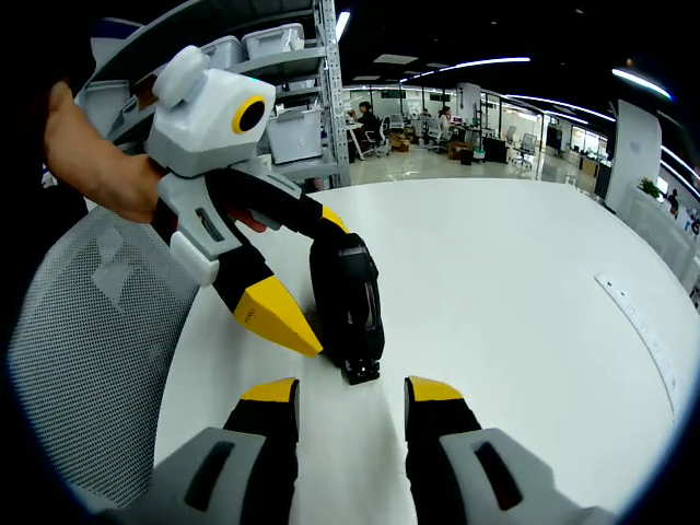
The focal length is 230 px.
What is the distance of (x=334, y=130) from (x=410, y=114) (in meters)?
5.454

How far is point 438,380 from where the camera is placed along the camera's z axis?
0.159 m

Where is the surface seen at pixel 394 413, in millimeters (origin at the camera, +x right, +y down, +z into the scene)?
(29, 104, 142)

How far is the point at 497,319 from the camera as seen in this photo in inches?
7.67

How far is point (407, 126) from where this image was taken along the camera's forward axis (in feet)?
16.003

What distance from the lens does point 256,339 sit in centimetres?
20.6

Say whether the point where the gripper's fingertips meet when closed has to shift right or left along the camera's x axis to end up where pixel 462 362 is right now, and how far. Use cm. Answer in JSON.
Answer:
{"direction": "right", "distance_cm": 8.6}

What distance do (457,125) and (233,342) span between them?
5.481 meters

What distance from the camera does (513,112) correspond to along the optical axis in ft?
12.151

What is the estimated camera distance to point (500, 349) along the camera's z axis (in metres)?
0.168

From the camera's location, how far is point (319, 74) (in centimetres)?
103.0

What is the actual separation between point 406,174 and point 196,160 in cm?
345.7

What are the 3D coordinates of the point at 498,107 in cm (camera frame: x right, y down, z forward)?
(355.9, -402.2, 382.3)

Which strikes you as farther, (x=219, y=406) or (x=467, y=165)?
(x=467, y=165)

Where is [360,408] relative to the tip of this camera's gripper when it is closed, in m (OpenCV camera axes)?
(0.000, 0.040, 0.023)

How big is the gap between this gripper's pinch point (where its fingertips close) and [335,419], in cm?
5.3

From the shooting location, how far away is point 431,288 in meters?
0.241

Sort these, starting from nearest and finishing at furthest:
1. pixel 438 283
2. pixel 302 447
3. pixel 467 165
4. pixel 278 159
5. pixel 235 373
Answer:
pixel 302 447 → pixel 235 373 → pixel 438 283 → pixel 278 159 → pixel 467 165

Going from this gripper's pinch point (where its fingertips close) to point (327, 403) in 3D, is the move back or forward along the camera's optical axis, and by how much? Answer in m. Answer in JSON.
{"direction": "forward", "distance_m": 0.028}

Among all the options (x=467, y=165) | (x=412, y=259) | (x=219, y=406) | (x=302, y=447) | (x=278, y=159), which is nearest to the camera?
(x=302, y=447)

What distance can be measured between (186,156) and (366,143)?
4506 millimetres

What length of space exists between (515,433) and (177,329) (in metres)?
0.378

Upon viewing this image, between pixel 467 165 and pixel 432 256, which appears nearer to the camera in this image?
pixel 432 256

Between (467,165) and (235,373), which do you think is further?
(467,165)

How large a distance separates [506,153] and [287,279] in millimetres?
5472

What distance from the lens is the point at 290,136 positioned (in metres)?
0.964

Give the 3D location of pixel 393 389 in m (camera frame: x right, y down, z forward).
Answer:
(0.030, 0.091, 0.158)
